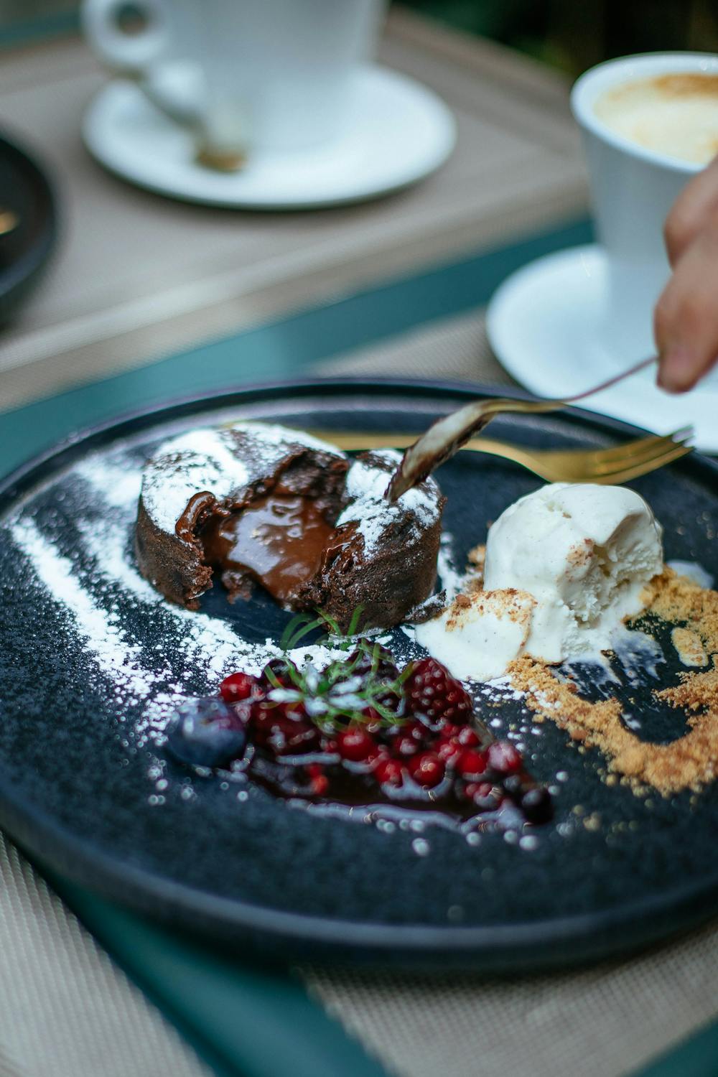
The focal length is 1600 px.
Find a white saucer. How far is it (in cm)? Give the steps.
Position in the image: (273, 176)
Opposite edges: (90, 151), (454, 141)
Span in pixels = √((454 − 90)² + (151 − 141)²) = 364 px
Physical span ≈ 13.0 cm
Depth = focal length × physical span ÷ span in pixels = 1600 × 13.0 ÷ 364 = 57.1 cm
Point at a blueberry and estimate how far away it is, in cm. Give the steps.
Position in the image: (206, 734)
Opposite edges: (167, 727), (245, 740)
Span in pixels = √((245 − 167)² + (740 − 727)²) = 79 px
Physical span ≈ 1.7 cm
Depth = focal length × physical span ÷ span in pixels = 1600 × 1.7 ÷ 79 = 34.4 cm
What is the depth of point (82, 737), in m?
0.35
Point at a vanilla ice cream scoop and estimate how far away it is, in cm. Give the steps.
Position in the image: (551, 581)
Opposite edges: (441, 661), (648, 506)
Span in pixels = √((648 − 441)² + (661 − 506)²) = 259 px
Physical span ≈ 6.4 cm
Depth = focal length × physical span ÷ span in pixels = 1600 × 6.4 ÷ 259 = 39.5 cm
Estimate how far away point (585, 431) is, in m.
0.45
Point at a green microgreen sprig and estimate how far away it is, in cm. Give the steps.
Position in the image: (339, 678)
Opposite edges: (281, 641), (405, 721)
Span in pixels = √((405 − 281)² + (721 − 641)²) = 148 px
Physical span ≈ 3.4 cm
Depth = focal length × physical span ÷ span in pixels = 1600 × 3.4 ÷ 148 = 36.8 cm
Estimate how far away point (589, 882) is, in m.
0.33
